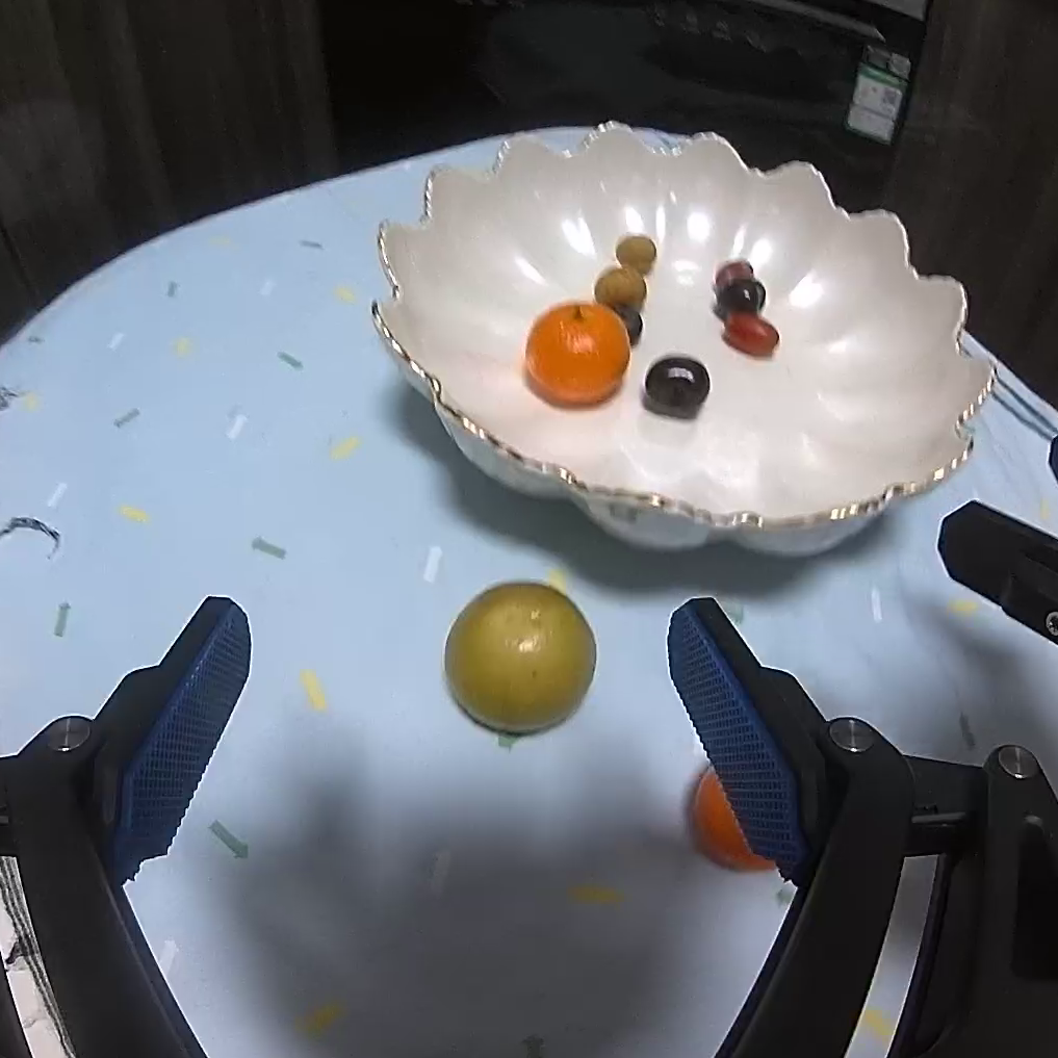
> Is the green-yellow fruit at pixel 520,650's width under 0.095 m? Answer yes or no.
yes
> Give an estimate of the distance between the white scalloped bowl at pixel 850,420 and the dark round fruit at pixel 676,383.
0.095 m
> What's the distance to the green-yellow fruit at pixel 520,650 from the camera position?
0.178 m
> please estimate depth for the white scalloped bowl at pixel 850,420
0.266 m
> 0.03 m of clearance, enough for the mandarin at pixel 578,345? Answer yes or no.
no
